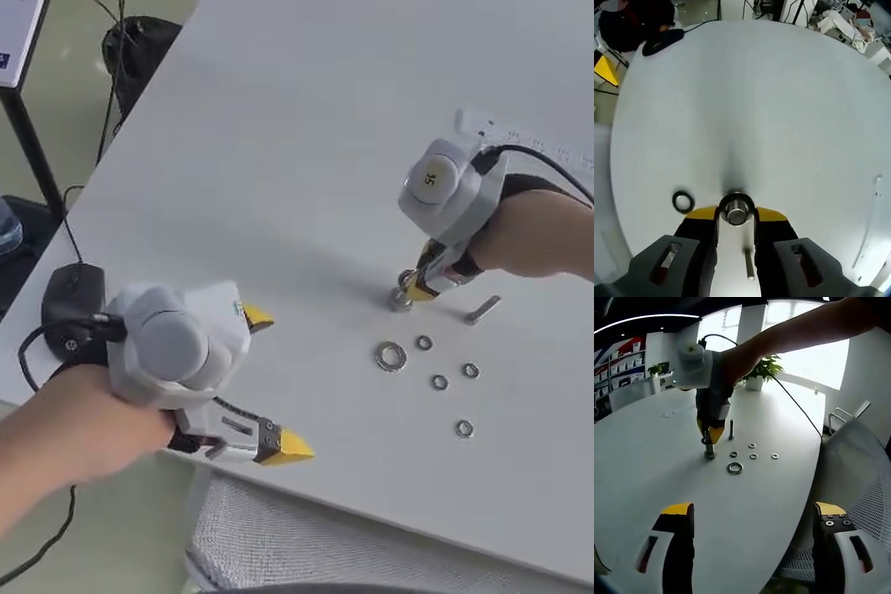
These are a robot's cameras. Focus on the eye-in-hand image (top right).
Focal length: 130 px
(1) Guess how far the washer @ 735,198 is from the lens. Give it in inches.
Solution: 4.7
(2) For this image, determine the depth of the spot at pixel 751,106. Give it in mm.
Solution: 176
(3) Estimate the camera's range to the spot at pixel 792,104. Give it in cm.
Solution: 18.1
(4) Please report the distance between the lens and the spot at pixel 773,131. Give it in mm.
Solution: 173
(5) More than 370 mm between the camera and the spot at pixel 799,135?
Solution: Nope.
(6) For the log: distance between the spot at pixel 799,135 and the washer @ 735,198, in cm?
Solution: 12.3
